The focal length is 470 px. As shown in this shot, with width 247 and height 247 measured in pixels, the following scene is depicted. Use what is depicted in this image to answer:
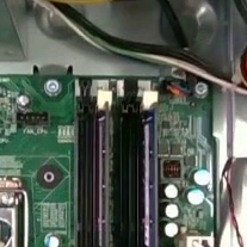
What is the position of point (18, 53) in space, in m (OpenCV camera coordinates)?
(-0.050, -0.033, 0.226)

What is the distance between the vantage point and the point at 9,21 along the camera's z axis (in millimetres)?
180

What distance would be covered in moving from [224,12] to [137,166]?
0.315 feet

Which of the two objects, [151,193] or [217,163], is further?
[217,163]

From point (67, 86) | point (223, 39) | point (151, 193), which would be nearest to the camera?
point (151, 193)

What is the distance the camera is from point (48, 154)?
227 mm

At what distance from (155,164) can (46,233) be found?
0.063 m

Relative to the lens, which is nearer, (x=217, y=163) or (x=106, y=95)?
(x=106, y=95)

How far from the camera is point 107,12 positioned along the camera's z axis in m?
0.249

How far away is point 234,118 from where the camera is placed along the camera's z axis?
245 mm

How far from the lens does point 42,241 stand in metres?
0.221

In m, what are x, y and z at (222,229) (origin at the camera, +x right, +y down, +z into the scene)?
(0.050, 0.054, 0.243)

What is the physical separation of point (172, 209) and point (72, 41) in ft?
0.323

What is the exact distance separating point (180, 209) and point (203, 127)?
43 millimetres

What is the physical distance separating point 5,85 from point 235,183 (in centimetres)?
12.8

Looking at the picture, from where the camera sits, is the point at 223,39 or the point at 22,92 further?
the point at 223,39

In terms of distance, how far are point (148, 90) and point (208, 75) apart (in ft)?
0.095

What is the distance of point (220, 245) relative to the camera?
24.1 centimetres

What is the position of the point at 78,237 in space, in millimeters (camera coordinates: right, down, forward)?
(-22, 55, 221)

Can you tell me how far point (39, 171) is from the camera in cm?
22.4

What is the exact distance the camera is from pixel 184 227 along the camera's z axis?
22.2 centimetres

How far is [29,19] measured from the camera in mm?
244

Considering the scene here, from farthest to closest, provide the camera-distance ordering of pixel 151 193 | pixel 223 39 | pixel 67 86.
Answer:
pixel 223 39 → pixel 67 86 → pixel 151 193
